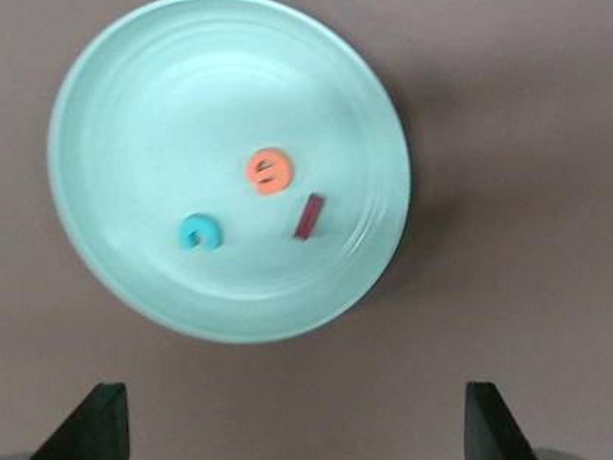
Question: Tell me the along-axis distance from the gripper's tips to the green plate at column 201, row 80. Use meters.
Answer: Along where the gripper points, the separation between its tips and the green plate at column 201, row 80 is 0.158 meters.

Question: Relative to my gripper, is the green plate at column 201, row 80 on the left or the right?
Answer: To reach the green plate at column 201, row 80, the hand has to go left.

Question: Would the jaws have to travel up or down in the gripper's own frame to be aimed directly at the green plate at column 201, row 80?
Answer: In the gripper's own frame, the vertical direction toward the green plate at column 201, row 80 is up.

